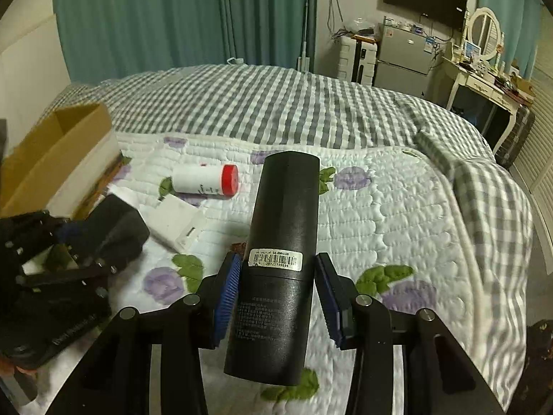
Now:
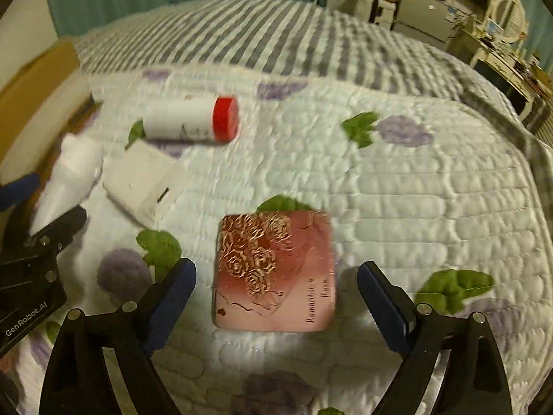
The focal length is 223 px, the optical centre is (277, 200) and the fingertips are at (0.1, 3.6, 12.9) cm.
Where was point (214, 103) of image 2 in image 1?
[221, 170]
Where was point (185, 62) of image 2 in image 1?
[197, 133]
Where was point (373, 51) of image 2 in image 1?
[340, 113]
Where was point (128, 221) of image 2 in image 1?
[165, 249]
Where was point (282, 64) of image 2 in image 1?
[267, 135]
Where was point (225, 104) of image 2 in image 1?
[229, 170]
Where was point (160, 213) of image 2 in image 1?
[188, 243]
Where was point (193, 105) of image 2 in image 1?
[207, 170]
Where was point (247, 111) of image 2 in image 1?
[244, 173]
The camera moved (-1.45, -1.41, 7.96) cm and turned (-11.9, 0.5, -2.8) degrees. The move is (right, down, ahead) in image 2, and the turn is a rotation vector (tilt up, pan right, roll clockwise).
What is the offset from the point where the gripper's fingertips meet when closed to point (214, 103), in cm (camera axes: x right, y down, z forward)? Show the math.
Same point in image 1: (221, 170)
Lens distortion: too large to triangulate
Estimated depth ~ 14.7 cm
Right of the camera ~ -4.6 cm
Down from the camera ~ -7.1 cm
Offset = (right, down, depth) - fingertips = (-4.6, -7.1, 14.7) - (0.1, 3.6, 12.9) = (-4.7, -10.7, 1.8) cm
Between the fingers? no
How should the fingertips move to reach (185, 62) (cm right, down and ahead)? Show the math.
Same point in image 1: (197, 133)
Lens distortion: too large to triangulate
Estimated depth ~ 19.2 cm
Right of the camera ~ -10.0 cm
Down from the camera ~ -14.9 cm
Offset = (right, down, depth) - fingertips = (-10.0, -14.9, 19.2) - (0.1, 3.6, 12.9) = (-10.1, -18.5, 6.3) cm
Between the fingers? no
